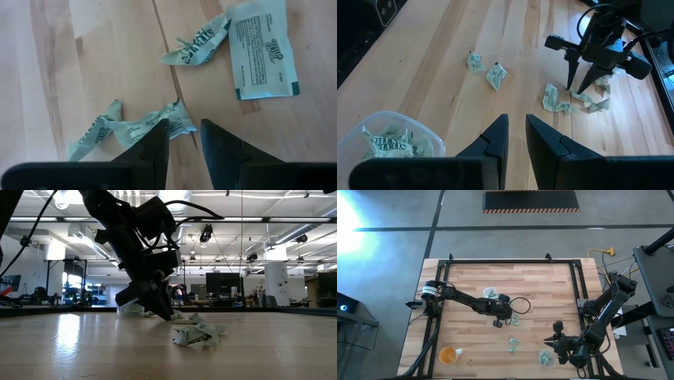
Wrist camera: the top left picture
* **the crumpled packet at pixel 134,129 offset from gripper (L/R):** Left 3.5 cm
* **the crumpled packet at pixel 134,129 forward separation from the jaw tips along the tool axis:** 0.7 cm
